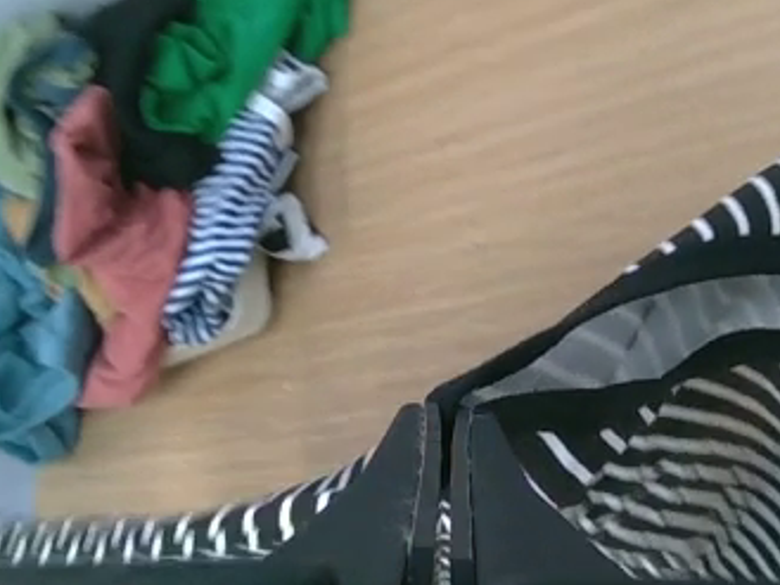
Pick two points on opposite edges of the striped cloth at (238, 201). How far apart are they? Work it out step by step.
Real span ≈ 7.9 cm
Opposite edges: (196, 191), (304, 218)
Span in pixels = √((304 - 196)² + (218 - 191)²) = 111 px
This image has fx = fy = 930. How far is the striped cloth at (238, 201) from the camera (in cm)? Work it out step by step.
Depth = focal length × real span / span in pixels = 930 × 7.9 / 111 = 66.2 cm
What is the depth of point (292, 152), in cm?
70.1
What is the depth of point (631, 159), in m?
0.560
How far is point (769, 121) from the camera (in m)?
0.514
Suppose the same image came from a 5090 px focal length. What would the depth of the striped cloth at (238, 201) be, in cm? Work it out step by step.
Depth = focal length × real span / span in pixels = 5090 × 7.9 / 111 = 362.3 cm
